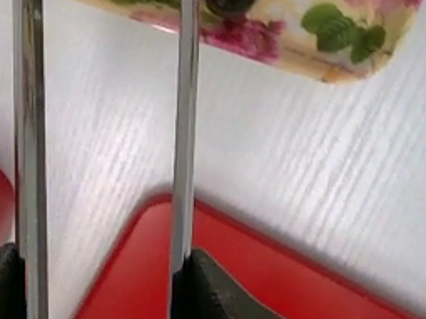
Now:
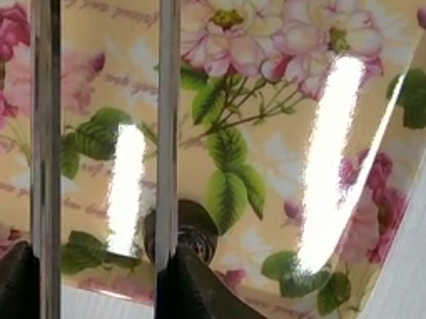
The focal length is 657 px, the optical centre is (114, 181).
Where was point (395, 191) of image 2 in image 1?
out of view
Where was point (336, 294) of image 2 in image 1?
[370, 45]
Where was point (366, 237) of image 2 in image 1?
out of view
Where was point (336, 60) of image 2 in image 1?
out of view
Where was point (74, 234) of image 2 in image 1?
out of view
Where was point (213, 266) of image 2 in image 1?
[256, 15]
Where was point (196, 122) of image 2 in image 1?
out of view
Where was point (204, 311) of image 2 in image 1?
on the gripper
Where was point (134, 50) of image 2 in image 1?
out of view
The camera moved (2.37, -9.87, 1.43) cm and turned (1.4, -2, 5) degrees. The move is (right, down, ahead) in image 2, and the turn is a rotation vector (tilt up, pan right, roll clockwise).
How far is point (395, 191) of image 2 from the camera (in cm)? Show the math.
In image 1: out of view, so can't triangulate
Depth ≈ 22.3 cm
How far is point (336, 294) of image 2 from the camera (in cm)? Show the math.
In image 1: (370, 45)
Lens distortion: small
Corrected for the turn = (370, 45) rotated by (-1.4, 2, -5) degrees = (383, 37)
Disparity in y = 37 - 294 = -257 px
Pixels from centre = 37 - 181 = -144 px
Depth = (focal length × move down - pixels from centre × move ahead) / disparity = (657 × (-9.87) - (-144) × 1.43) / (-257) = (-6484.59 - (-205.92)) / (-257) = -6278.67 / (-257) = 24.4 cm
